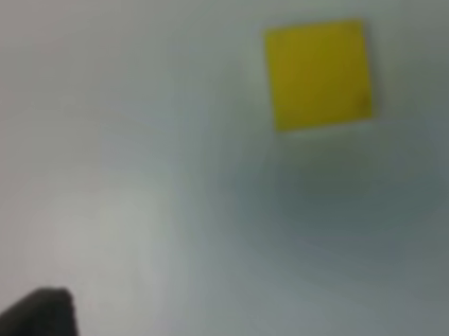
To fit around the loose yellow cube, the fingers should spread 4.2 cm.
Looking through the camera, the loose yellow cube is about 26.4 cm away.
